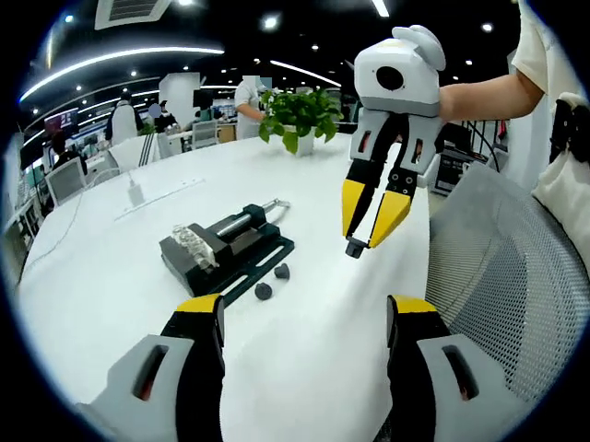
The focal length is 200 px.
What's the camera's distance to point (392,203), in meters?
0.137m.
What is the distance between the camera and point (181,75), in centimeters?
357.5cm.
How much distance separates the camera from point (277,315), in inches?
6.8in.
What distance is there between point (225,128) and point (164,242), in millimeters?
4396mm.
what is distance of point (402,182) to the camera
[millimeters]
138mm.
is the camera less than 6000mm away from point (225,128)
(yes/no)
Yes.
